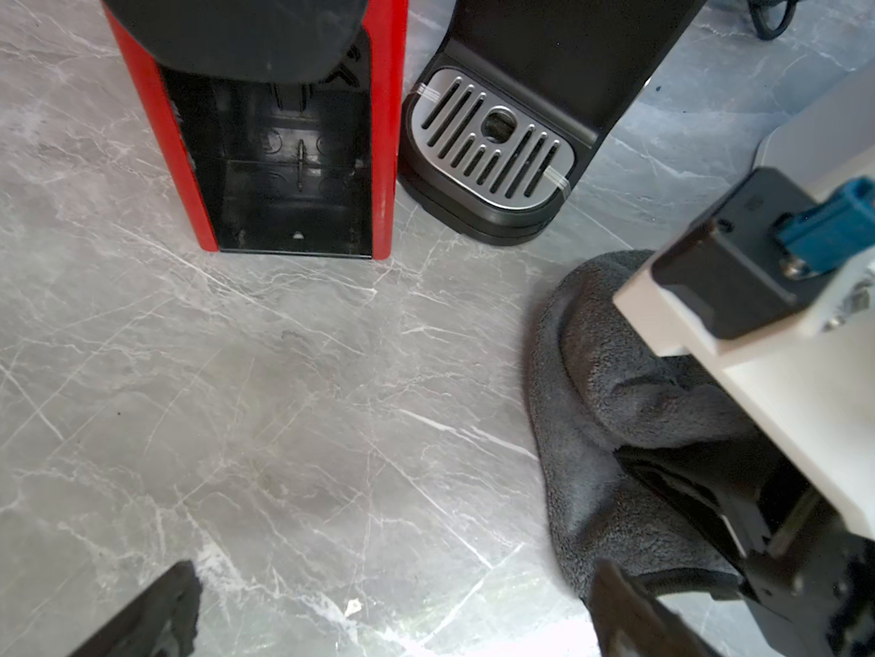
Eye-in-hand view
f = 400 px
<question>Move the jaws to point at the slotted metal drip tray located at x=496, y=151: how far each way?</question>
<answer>Right: 0.060 m; up: 0.080 m</answer>
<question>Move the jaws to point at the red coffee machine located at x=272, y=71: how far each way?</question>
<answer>Left: 0.031 m; up: 0.101 m</answer>
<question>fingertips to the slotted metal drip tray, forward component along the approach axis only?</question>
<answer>About 0.212 m</answer>
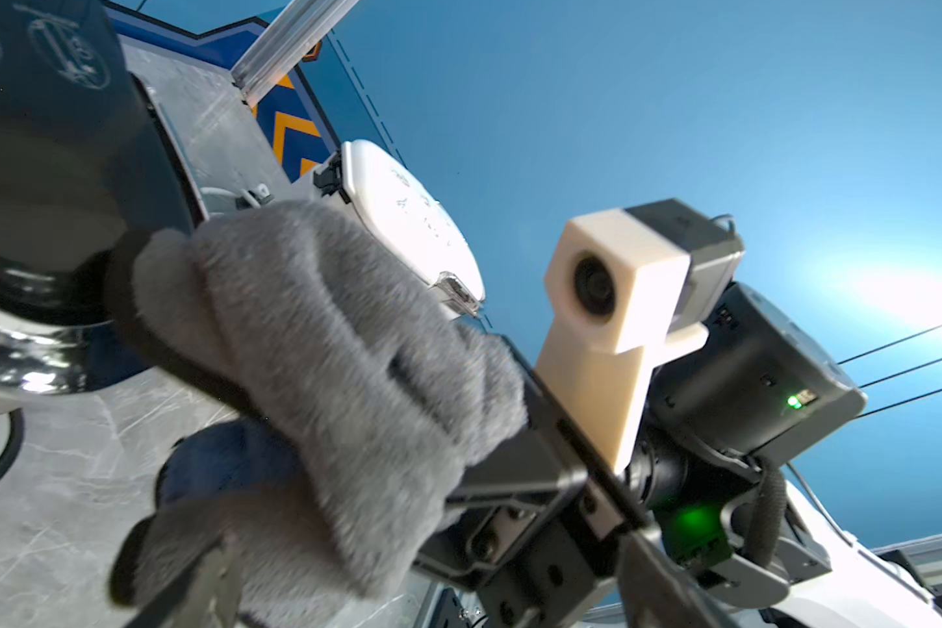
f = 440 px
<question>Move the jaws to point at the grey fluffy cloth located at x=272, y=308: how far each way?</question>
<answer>Left: 0.038 m; up: 0.042 m</answer>
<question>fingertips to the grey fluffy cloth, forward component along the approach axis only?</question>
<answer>About 0.030 m</answer>
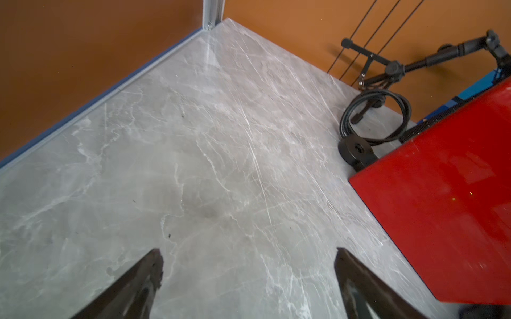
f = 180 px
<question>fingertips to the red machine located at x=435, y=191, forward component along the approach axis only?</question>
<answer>About 0.109 m</answer>
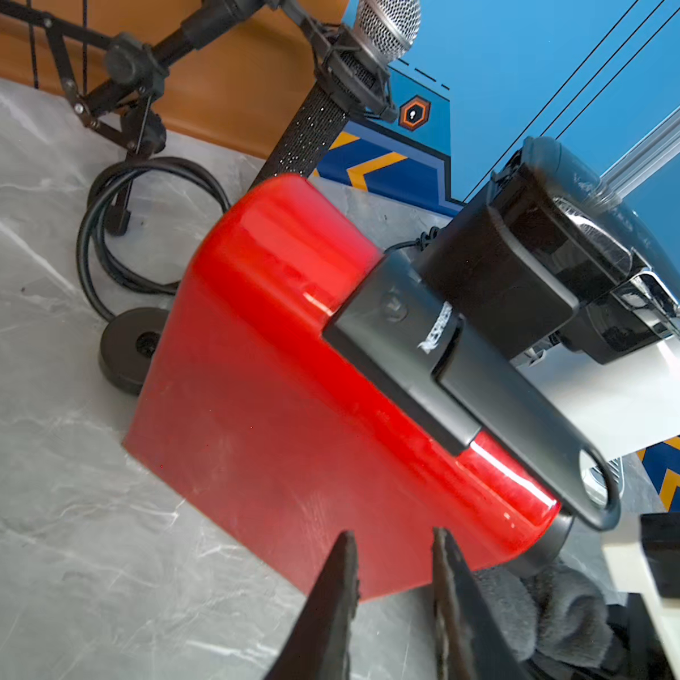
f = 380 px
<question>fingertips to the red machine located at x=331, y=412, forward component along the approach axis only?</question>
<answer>About 0.066 m</answer>
